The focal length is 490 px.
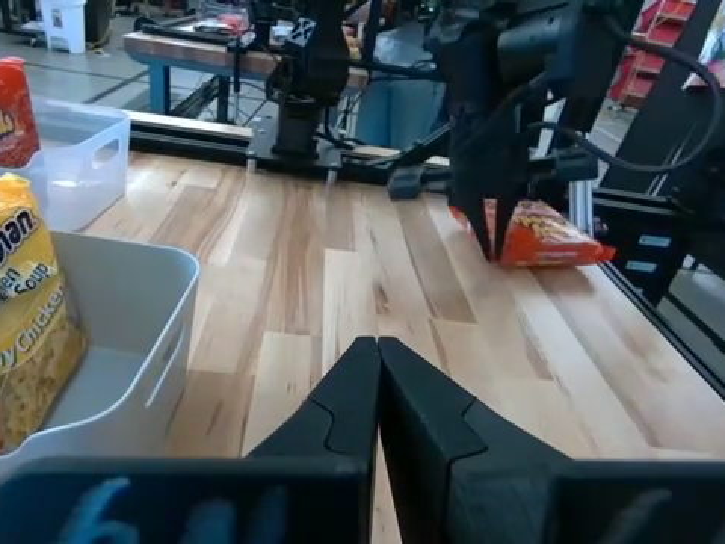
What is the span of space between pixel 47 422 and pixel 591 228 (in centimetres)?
60.8

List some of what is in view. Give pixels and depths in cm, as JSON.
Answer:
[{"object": "red-orange packet", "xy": [549, 239], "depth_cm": 52.9}]

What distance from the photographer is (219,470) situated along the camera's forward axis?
0.112ft

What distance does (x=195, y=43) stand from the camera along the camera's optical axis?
1.573 metres

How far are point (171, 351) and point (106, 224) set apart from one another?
0.277m

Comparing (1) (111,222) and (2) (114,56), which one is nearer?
(1) (111,222)

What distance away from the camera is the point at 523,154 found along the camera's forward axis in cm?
41.7

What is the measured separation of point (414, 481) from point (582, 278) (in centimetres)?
51.6

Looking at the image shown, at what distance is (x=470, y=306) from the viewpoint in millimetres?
449

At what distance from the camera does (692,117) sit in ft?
10.140

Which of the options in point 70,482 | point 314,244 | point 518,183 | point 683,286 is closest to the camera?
point 70,482

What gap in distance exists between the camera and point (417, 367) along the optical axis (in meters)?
0.088

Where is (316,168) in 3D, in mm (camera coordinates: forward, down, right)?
(648, -137, -62)

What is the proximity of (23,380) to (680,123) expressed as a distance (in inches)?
149.53

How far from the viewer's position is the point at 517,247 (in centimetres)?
52.6

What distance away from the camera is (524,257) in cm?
52.8

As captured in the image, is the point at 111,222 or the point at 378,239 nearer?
the point at 111,222

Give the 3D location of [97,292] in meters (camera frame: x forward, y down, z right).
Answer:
(0.292, 0.013, -0.163)
